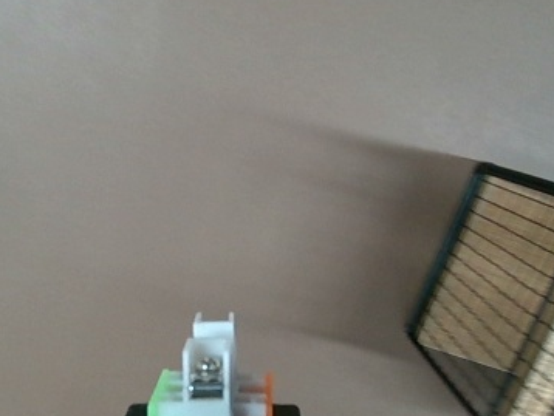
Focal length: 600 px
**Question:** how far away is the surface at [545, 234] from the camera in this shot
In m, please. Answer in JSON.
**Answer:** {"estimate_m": 0.485}

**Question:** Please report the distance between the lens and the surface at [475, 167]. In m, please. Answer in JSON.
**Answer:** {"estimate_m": 0.493}

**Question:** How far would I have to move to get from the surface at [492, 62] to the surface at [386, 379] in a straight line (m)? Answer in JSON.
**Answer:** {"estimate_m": 0.278}

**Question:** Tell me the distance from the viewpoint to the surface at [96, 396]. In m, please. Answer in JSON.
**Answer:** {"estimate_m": 0.505}

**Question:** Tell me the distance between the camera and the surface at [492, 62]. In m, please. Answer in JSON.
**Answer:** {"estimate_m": 0.478}

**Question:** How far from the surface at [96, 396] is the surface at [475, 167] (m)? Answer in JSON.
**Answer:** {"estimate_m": 0.372}

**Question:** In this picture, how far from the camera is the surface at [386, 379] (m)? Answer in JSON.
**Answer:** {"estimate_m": 0.527}

